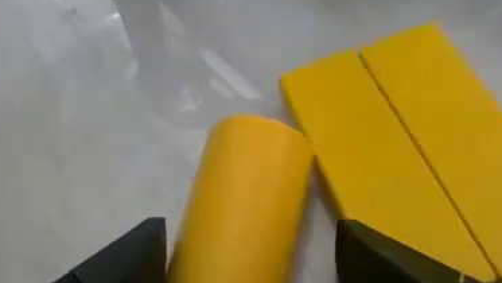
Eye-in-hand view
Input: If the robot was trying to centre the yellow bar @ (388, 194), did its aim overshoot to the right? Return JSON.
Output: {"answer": "no"}
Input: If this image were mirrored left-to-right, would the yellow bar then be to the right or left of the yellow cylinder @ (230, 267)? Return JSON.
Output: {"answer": "left"}
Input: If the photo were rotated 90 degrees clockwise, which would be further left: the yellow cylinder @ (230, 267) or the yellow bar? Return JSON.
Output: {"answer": "the yellow cylinder"}
